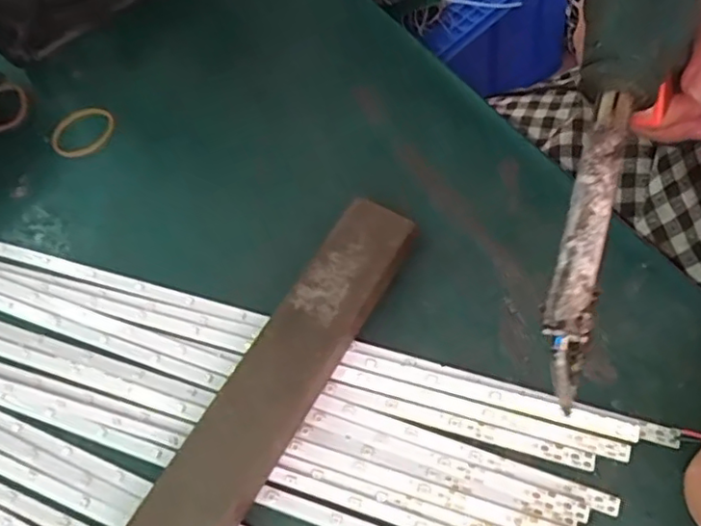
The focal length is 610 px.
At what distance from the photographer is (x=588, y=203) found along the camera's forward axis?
0.185 meters

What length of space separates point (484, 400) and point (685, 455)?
73 millimetres

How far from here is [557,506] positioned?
213 millimetres

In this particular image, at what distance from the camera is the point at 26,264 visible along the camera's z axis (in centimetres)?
30.5

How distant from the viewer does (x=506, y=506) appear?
0.713 ft

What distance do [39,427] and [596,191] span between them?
0.232 metres

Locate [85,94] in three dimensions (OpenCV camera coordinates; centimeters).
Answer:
(-14.2, -9.2, 34.7)

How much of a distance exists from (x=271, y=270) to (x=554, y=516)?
0.150 meters

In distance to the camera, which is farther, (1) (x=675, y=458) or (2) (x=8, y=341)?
(2) (x=8, y=341)

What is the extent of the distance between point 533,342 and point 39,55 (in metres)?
0.311

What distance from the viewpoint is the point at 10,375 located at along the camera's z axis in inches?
11.09

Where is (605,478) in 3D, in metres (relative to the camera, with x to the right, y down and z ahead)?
(0.091, 0.076, 0.216)

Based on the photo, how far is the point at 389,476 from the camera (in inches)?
9.12

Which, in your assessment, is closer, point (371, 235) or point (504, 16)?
point (371, 235)

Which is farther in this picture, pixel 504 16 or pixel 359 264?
pixel 504 16

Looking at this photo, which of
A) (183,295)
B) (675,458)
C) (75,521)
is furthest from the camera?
(183,295)

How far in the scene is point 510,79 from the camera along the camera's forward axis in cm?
110.8

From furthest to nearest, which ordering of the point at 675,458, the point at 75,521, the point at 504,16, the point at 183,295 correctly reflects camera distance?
1. the point at 504,16
2. the point at 183,295
3. the point at 75,521
4. the point at 675,458

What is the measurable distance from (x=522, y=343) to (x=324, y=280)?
0.271ft

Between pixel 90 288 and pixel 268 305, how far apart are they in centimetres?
8.3

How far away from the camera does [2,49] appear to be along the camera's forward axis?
349 millimetres

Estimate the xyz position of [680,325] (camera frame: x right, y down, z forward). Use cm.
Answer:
(13.0, 2.5, 23.0)

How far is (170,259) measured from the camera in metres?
0.294
